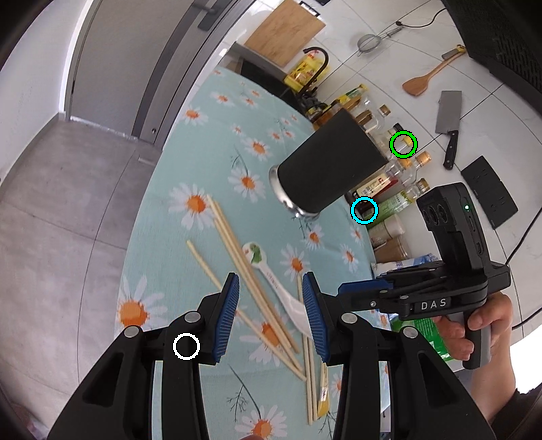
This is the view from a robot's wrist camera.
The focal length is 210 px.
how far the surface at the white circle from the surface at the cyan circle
55.0 centimetres
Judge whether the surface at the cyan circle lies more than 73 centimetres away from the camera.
no
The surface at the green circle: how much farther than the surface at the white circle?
40.1 centimetres
